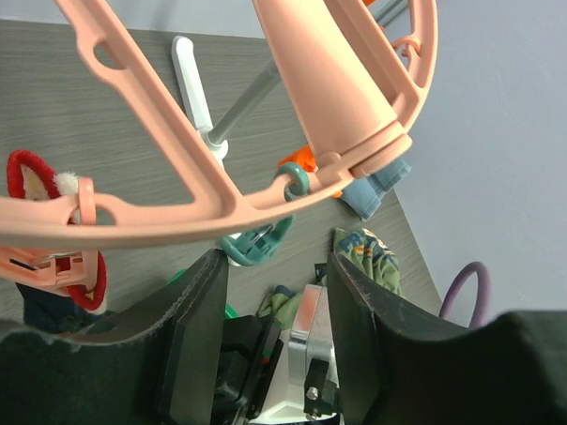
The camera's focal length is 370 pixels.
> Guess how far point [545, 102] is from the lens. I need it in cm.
63.0 cm.
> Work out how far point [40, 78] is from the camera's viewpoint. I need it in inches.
18.2 in.
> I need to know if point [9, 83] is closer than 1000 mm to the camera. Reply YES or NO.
YES.
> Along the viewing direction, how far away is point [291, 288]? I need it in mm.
589 mm.
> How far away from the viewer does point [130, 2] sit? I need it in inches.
20.2 in.
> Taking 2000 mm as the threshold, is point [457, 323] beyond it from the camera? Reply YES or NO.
NO.
